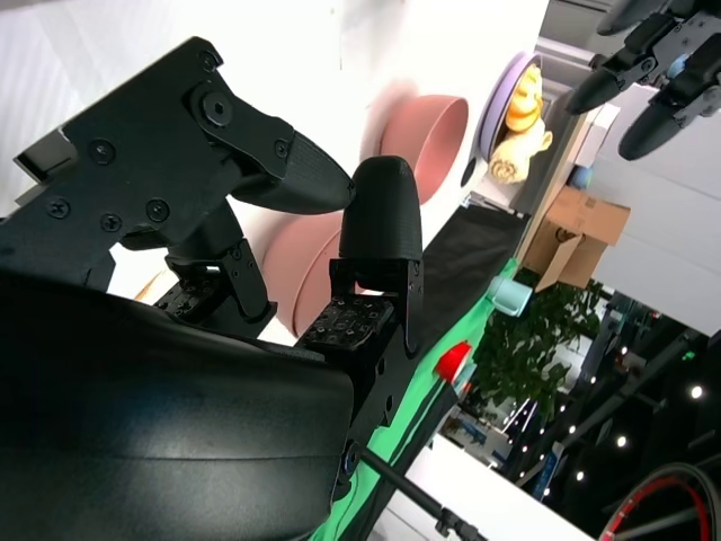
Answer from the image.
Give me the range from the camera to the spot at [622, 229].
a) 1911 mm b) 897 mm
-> a)
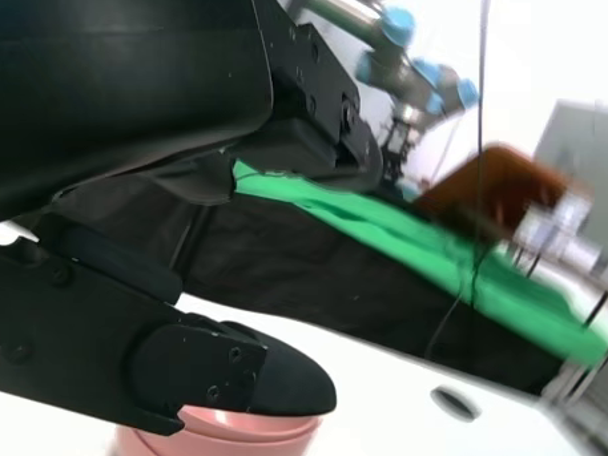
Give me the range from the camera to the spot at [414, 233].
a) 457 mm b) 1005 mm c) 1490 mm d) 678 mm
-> b)
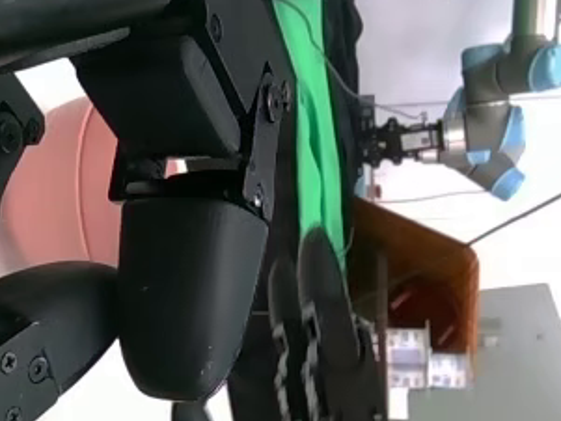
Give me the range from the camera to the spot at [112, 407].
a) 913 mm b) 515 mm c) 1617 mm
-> b)
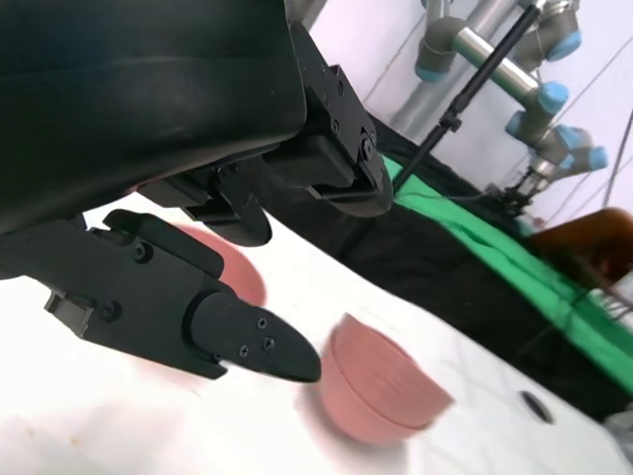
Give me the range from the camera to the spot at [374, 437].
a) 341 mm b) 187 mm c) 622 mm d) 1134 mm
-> a)
